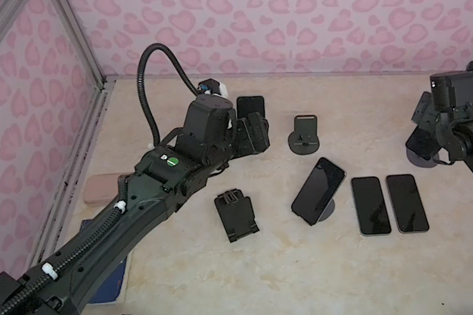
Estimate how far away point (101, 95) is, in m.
1.22
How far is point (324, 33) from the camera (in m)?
1.15
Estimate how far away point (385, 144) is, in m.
1.08
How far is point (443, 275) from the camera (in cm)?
85.7
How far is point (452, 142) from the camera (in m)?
0.60
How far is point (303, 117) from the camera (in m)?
1.00
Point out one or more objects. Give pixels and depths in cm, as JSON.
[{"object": "purple phone", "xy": [370, 203], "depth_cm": 95.2}, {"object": "black round stand, front middle", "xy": [329, 212], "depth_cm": 94.6}, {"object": "black round phone stand", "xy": [303, 141], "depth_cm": 102.3}, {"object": "blue pad", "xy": [116, 286], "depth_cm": 82.0}, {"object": "silver-edged phone on round stand", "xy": [408, 209], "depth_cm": 94.7}, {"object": "black folding stand, front", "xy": [235, 209], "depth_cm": 86.5}]
